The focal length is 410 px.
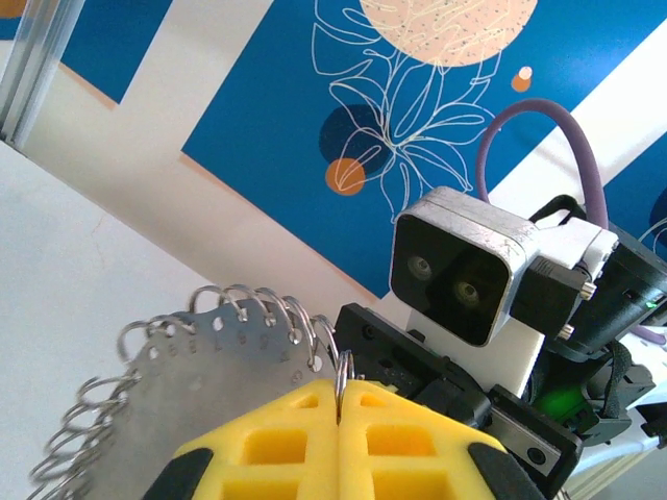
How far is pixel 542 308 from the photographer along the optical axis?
12.8 centimetres

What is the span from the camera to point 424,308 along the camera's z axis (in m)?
0.159

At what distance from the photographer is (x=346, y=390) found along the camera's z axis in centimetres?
8.4

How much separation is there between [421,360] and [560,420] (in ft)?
0.429

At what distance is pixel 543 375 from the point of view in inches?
8.90

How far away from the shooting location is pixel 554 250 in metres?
0.132

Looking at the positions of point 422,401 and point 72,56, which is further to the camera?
point 72,56

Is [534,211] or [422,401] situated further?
[534,211]

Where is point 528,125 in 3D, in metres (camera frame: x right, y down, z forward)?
(0.284, -0.180, 0.593)

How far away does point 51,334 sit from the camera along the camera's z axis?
43.5 cm

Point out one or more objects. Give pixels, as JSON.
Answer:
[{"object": "keyring", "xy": [199, 389]}]

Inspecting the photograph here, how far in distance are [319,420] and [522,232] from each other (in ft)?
0.298

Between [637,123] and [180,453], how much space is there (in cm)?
72.2

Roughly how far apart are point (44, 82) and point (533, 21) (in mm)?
705

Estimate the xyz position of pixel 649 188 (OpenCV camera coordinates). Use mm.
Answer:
(480, -93, 617)

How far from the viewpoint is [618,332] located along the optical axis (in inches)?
7.44

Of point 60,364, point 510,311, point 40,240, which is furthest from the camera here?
point 40,240

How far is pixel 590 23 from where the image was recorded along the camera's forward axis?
1.751 ft
